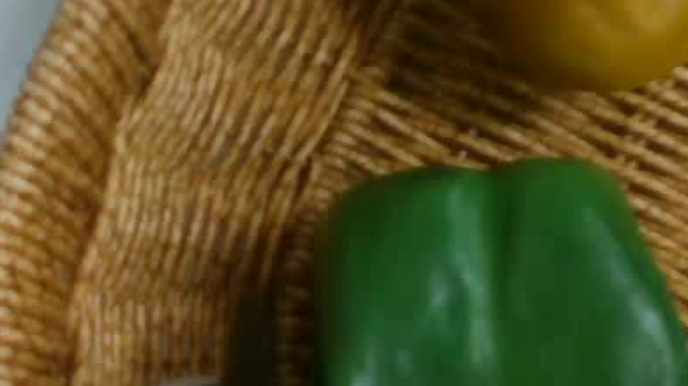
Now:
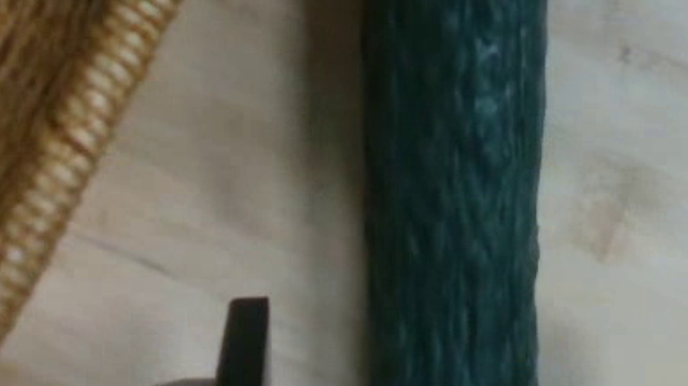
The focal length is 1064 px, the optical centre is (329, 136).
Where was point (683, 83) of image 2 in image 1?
out of view
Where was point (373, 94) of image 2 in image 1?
out of view
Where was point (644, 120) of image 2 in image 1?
out of view
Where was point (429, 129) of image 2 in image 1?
out of view
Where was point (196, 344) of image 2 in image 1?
out of view
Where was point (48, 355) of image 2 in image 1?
out of view
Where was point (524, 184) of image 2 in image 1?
out of view
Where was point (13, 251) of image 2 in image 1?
out of view
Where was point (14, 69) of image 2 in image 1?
out of view
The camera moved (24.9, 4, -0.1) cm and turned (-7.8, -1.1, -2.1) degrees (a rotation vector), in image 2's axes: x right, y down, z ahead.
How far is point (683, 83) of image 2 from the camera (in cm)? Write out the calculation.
Same point in image 1: out of view, so can't triangulate
Estimated depth ~ 23.8 cm
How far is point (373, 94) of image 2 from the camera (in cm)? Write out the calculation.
Same point in image 1: out of view, so can't triangulate
Estimated depth ~ 21.2 cm
